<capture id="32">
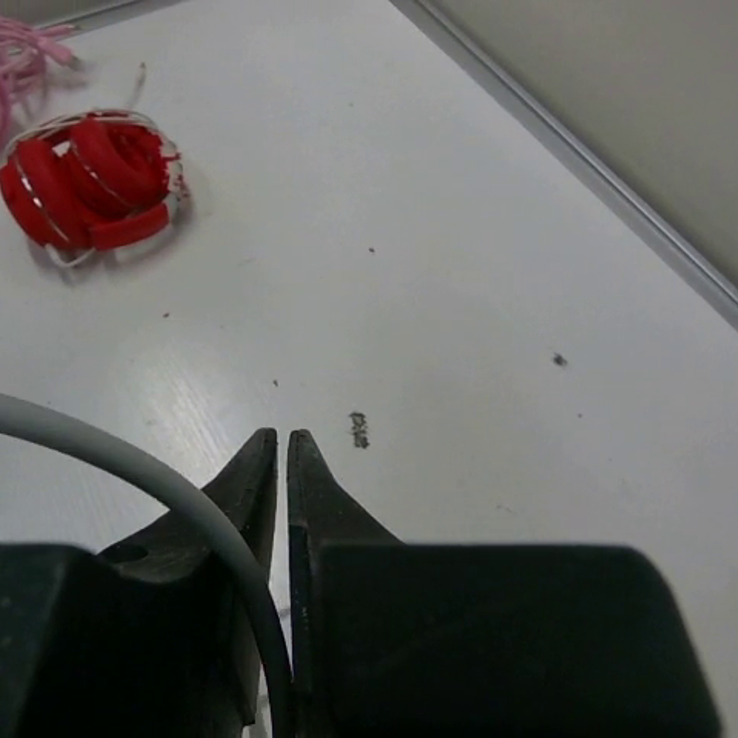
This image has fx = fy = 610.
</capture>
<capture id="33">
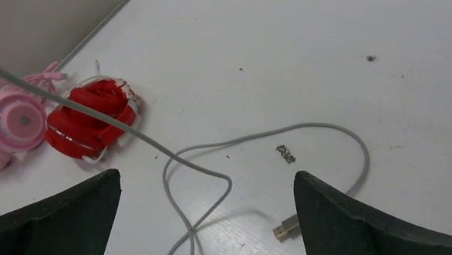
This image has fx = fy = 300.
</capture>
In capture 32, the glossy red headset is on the left.
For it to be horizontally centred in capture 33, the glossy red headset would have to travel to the right.
